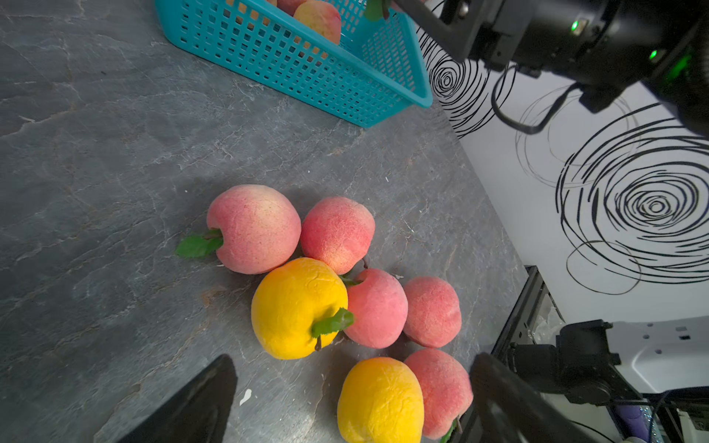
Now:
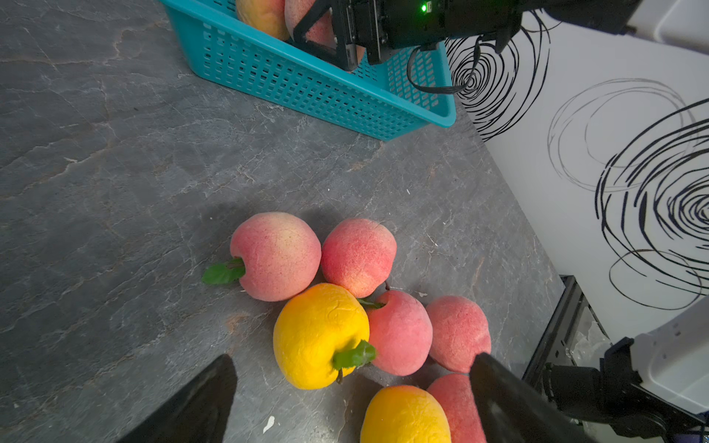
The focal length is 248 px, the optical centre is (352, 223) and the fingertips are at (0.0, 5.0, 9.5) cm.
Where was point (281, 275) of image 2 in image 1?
[261, 244]
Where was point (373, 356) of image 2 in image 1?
[351, 322]
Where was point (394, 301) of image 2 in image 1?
[372, 277]
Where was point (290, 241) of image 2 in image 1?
[270, 211]
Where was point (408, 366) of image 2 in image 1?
[384, 337]
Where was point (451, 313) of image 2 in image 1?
[426, 291]
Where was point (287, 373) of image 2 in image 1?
[265, 341]
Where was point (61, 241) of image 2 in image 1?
[15, 205]
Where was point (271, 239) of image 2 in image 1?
[250, 208]
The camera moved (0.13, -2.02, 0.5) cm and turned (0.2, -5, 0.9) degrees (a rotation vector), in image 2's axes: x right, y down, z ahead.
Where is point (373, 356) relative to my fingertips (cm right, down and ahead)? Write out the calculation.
Same point in image 1: (351, 322)
Lens distortion: small, but non-square pixels can throw off triangulation
Depth by eye ≈ 17.6 cm
Right of the camera ≈ 1.5 cm
Down from the camera ≈ 8.8 cm
Offset = (right, down, depth) − fingertips = (1.5, 8.8, 17.6) − (0.0, 5.0, 9.5) = (1.5, 3.8, 8.1) cm
If I closed now, would that point be between the fingertips? no
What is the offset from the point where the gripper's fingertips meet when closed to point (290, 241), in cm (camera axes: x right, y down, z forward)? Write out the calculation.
Same point in image 1: (270, 211)
Lens distortion: small, but non-square pixels can throw off triangulation
Depth by eye ≈ 19.6 cm
Right of the camera = (x − centre x) × depth / focal length = (290 − 352) × 19.6 / 248 = -4.9 cm
Down from the camera = (y − centre y) × depth / focal length = (241 − 223) × 19.6 / 248 = 1.4 cm
Offset = (right, down, depth) − fingertips = (-4.9, 1.4, 19.6) − (0.0, 5.0, 9.5) = (-4.9, -3.6, 10.1) cm
If I closed now, would that point be between the fingertips? no
